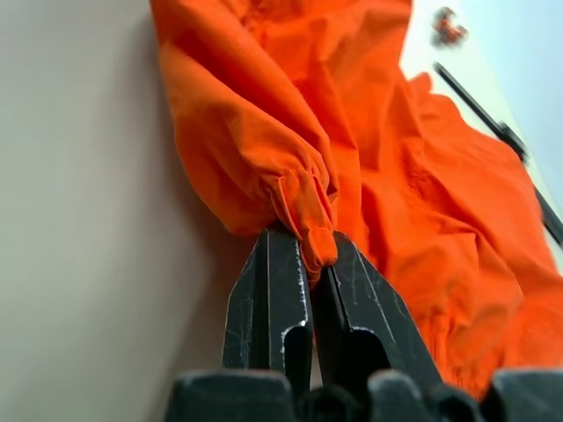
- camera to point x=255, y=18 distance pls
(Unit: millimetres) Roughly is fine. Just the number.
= 139
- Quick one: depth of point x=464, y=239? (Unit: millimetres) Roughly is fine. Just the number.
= 171
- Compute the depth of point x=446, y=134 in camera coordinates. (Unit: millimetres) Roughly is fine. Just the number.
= 266
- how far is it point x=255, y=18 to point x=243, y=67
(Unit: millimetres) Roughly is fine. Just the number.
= 51
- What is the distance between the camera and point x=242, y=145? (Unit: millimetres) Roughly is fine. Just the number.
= 90
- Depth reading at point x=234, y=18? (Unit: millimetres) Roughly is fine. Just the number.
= 109
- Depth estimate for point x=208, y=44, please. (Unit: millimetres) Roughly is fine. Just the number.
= 105
